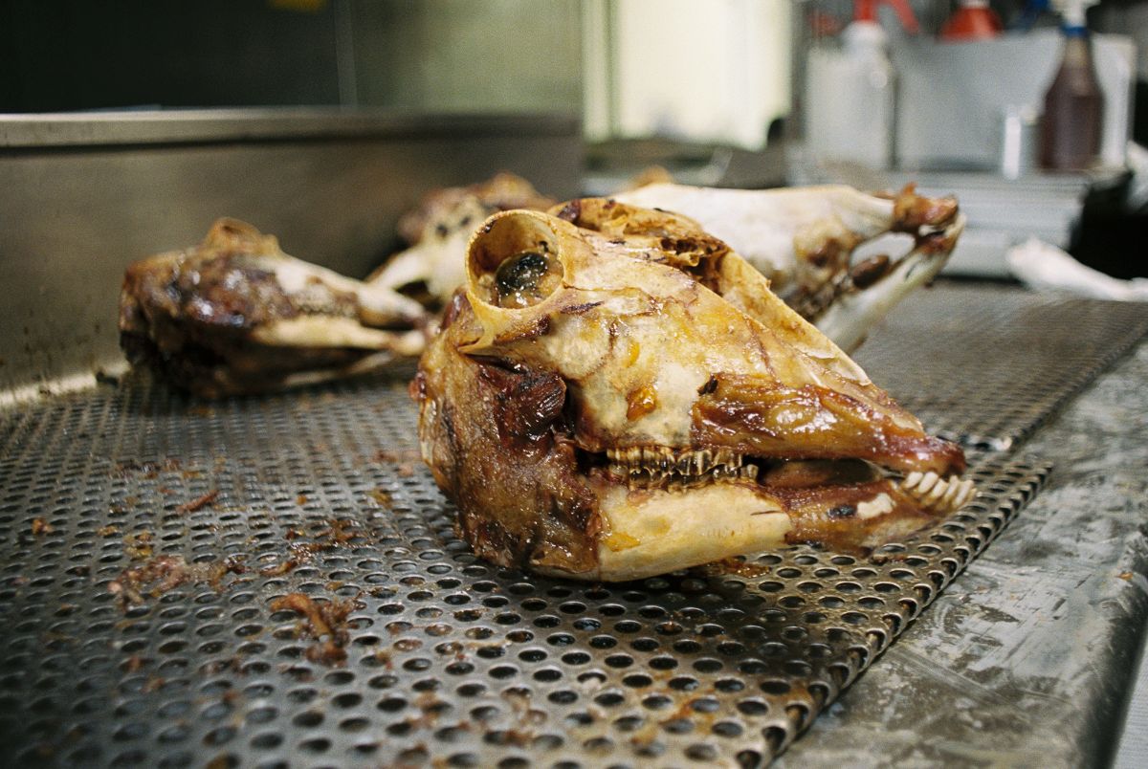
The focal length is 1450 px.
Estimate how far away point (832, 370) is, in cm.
67.9
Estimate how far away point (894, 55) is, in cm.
226.8
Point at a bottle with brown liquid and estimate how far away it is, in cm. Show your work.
Position in the image: (1072, 107)
Endpoints: (1067, 170), (1081, 12)
Span in pixels = sqrt((1081 - 1067)^2 + (170 - 12)^2) = 159 px
Physical span ≈ 22.0 cm
Distance = focal length * physical span / span in pixels = 1450 * 22.0 / 159 = 200.6 cm
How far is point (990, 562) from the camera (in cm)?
72.0
